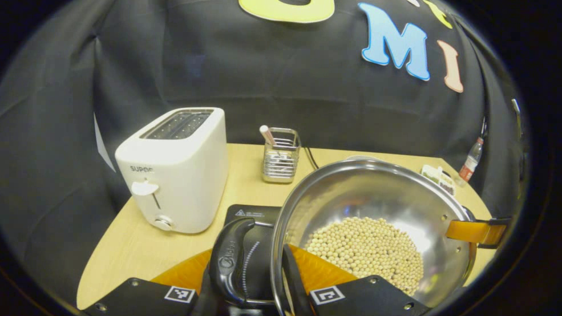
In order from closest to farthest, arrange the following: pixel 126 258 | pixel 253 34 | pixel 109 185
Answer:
pixel 126 258 < pixel 253 34 < pixel 109 185

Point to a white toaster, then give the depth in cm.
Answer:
(176, 169), 17.6 cm

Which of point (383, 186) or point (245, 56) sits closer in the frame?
point (383, 186)

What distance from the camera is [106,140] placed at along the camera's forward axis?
1.465 ft

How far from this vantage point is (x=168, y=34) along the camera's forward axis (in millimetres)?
341

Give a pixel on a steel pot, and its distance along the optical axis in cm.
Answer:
(375, 213), 24.3 cm

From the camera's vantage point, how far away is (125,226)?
0.217 meters

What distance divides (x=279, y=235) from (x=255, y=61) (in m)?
0.496

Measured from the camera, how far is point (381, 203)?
24.5 centimetres

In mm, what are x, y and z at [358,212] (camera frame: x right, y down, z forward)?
(116, 90, 243)

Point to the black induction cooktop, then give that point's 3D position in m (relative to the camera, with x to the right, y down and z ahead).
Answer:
(250, 211), at (-0.046, 0.093, 0.267)

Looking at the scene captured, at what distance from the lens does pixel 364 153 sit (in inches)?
24.20

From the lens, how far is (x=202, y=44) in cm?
38.8

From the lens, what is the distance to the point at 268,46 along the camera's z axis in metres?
0.427

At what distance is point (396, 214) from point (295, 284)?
0.777 ft

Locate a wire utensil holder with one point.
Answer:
(280,155)

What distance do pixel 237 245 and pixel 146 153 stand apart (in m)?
0.153

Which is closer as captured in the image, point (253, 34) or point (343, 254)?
point (343, 254)

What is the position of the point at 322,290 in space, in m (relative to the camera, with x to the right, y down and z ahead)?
(0.024, 0.076, 0.068)

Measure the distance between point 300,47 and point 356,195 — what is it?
47.1 cm

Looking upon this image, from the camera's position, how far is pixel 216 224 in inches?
11.18
